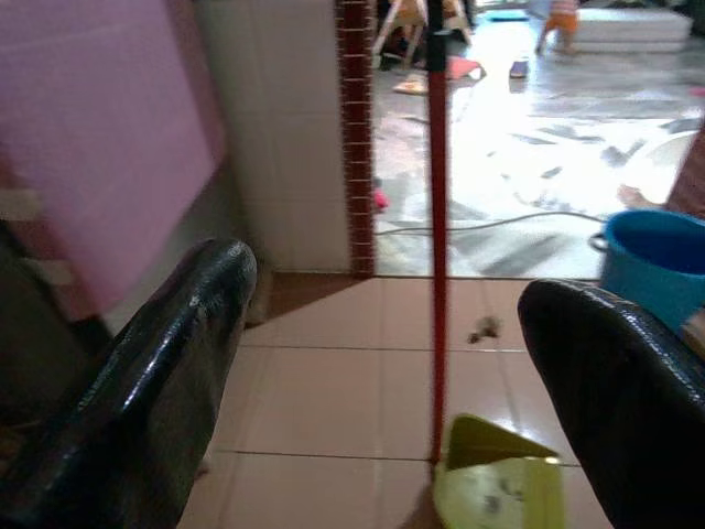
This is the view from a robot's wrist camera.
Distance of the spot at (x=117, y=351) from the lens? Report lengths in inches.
2.4 in, roughly.
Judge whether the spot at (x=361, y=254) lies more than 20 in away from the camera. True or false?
true
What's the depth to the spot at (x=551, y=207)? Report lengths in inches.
The camera is 62.6 in from the spot at (x=551, y=207).
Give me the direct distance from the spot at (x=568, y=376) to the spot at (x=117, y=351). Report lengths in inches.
Straight line: 3.0 in.
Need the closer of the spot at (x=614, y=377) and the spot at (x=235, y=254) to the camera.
Going with the spot at (x=614, y=377).
